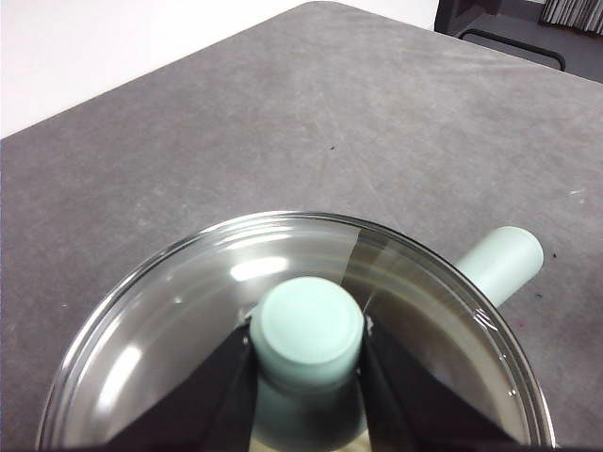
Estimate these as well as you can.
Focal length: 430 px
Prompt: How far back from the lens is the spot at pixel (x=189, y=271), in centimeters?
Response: around 17.4 centimeters

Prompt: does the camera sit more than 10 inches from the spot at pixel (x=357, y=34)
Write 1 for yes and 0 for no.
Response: 1

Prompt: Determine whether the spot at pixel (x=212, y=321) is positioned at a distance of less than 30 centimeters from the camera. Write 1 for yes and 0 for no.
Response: 1

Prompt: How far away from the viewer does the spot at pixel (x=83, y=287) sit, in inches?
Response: around 13.3 inches

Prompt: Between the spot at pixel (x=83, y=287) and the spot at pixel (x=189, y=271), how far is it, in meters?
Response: around 0.211 meters

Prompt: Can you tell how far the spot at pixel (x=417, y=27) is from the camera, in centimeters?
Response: around 70.9 centimeters

